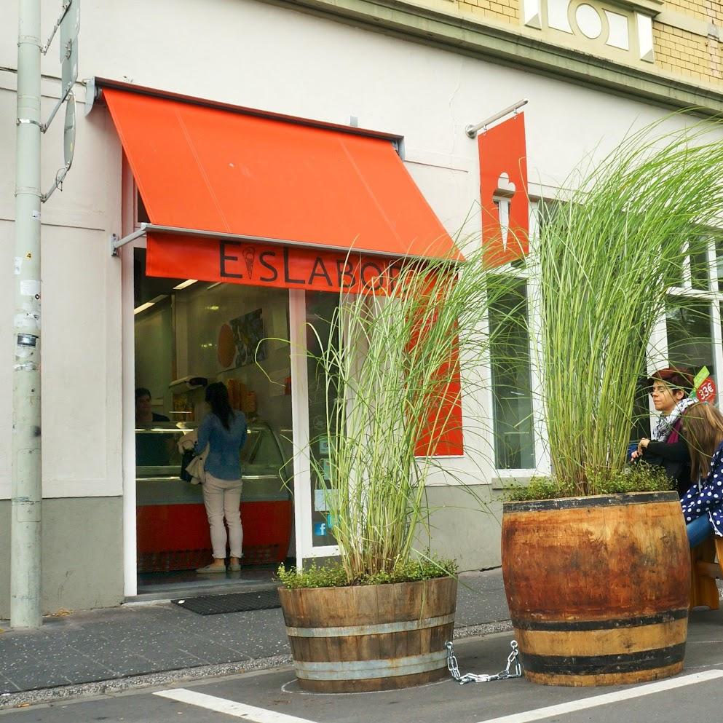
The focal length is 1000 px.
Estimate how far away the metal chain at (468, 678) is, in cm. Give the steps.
Edges: (446, 664), (519, 659)
Physical span ≈ 33.8 cm
Span in pixels = √((519 - 446)² + (664 - 659)²) = 73 px
Depth = focal length × physical span / span in pixels = 1000 × 33.8 / 73 = 463.0 cm
